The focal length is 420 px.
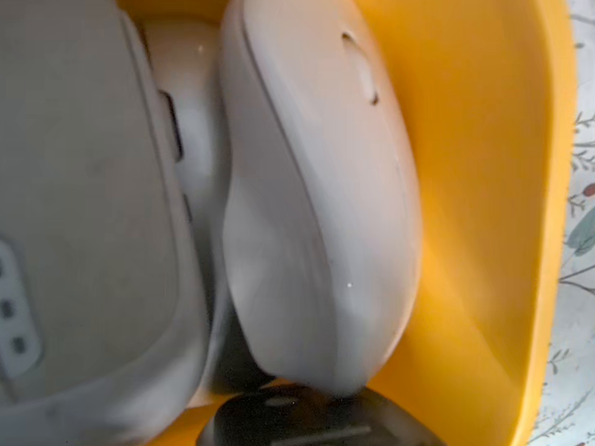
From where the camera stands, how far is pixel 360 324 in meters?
0.091

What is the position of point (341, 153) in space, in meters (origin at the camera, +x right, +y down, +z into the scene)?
(0.009, -0.012, 0.080)

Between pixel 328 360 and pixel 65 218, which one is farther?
pixel 328 360

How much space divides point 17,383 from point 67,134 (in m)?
0.037

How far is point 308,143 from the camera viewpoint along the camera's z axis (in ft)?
0.252

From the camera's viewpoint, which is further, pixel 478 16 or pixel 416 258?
pixel 416 258

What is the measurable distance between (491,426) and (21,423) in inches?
4.14

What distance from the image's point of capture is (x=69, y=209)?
0.067 metres

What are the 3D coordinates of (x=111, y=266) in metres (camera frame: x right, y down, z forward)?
(-0.030, 0.007, 0.070)

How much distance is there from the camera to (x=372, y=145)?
0.282ft

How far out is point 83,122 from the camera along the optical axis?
68 mm

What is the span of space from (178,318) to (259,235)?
0.069 ft

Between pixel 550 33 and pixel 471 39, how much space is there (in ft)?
0.048

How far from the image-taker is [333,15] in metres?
0.086

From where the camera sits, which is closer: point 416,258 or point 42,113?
point 42,113

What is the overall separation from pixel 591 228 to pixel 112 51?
0.192m

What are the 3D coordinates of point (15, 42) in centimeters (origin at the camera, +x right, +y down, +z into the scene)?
(-4.1, -2.5, 6.6)

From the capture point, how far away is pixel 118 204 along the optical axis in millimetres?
70

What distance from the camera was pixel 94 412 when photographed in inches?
2.93

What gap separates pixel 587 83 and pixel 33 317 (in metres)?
0.183

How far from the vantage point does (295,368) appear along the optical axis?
95 mm
